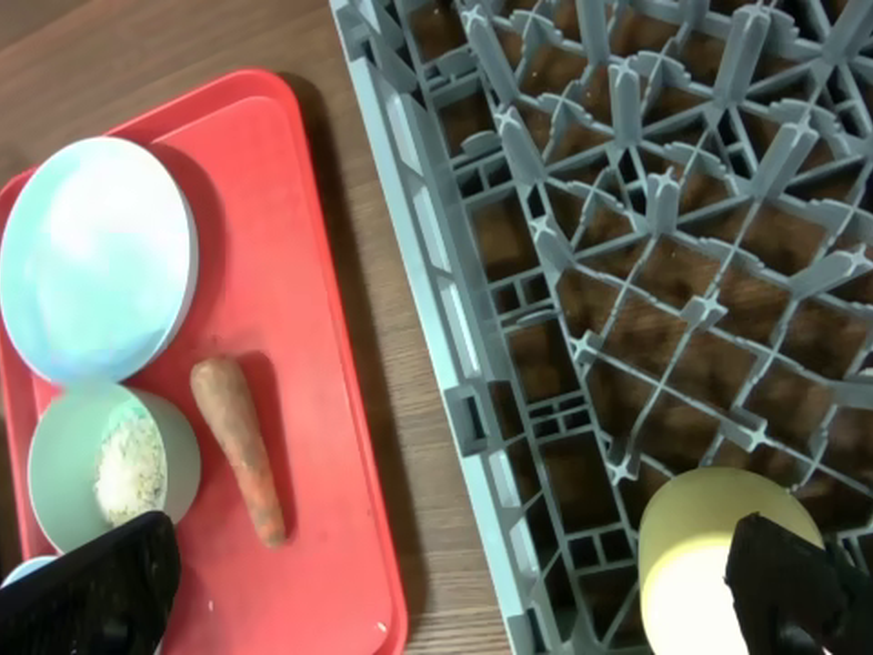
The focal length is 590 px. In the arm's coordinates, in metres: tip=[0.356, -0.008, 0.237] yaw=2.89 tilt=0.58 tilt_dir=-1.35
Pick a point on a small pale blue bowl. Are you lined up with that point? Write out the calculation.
Small pale blue bowl: at (100, 248)
Spot straight below the gripper: (578, 427)
Gap right in the image ≈ -0.350 m
Gap up in the image ≈ 0.120 m
Image right, in the arm's axes = (cos(yaw), sin(yaw)) = (cos(2.89), sin(2.89)) = (-0.969, 0.249)
Image up, in the arm's axes = (-sin(yaw), cos(yaw)) = (-0.249, -0.969)
Move = gap right * image right + gap up * image up = -0.350 * (-0.969, 0.249) + 0.120 * (-0.249, -0.969) = (0.309, -0.203) m
Target = tip + move = (0.356, -0.008) + (0.309, -0.203) = (0.665, -0.211) m
Distance to move = sqrt(0.309^2 + (-0.203)^2) = 0.370 m
Lined up (within 0.02 m)? 0.370 >= 0.02, so no
